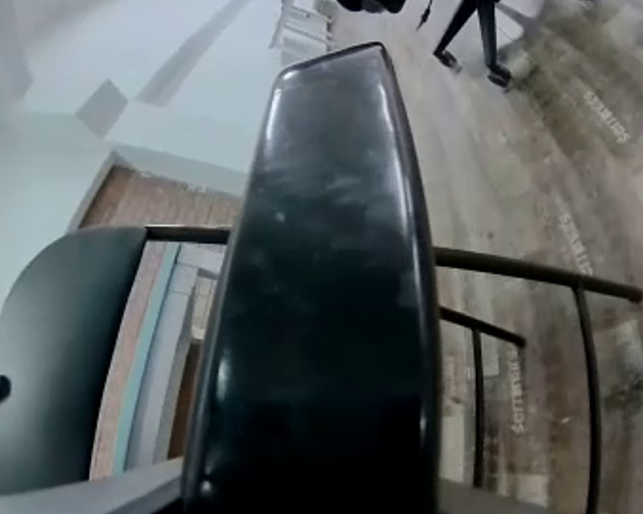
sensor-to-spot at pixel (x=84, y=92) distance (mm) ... 1303
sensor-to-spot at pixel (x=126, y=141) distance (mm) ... 1450
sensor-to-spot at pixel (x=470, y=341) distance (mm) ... 694
